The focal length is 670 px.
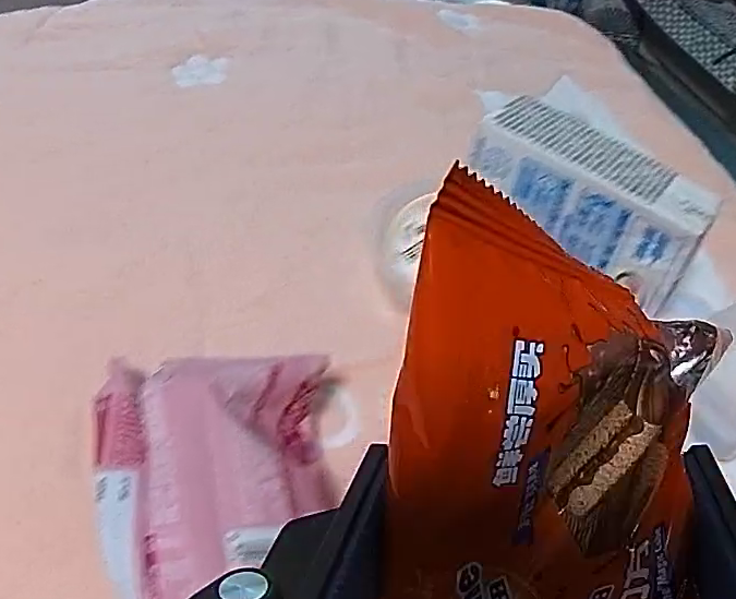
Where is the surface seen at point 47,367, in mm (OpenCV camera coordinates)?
(-131, 26, 249)

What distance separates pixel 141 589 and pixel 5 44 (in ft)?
1.43

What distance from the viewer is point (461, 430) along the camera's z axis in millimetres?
97

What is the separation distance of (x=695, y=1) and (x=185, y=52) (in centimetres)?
110.4

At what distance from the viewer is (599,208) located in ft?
0.85

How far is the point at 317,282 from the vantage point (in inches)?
11.55

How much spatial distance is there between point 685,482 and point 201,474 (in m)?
0.14

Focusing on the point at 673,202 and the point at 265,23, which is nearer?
the point at 673,202

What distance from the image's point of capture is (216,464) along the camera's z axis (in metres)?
0.19

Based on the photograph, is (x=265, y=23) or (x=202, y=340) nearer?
(x=202, y=340)

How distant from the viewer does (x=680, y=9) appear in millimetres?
1142

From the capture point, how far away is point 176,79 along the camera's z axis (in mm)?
409

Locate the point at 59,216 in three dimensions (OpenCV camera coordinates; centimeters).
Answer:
(-15.7, -3.9, 31.1)

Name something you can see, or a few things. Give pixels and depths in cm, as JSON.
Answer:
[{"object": "peach flowered bedspread", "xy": [46, 227], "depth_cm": 30.4}]

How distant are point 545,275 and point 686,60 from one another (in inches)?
50.08

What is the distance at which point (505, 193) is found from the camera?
287 millimetres

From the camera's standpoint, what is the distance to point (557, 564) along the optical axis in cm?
9.6

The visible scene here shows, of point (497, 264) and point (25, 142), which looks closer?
point (497, 264)
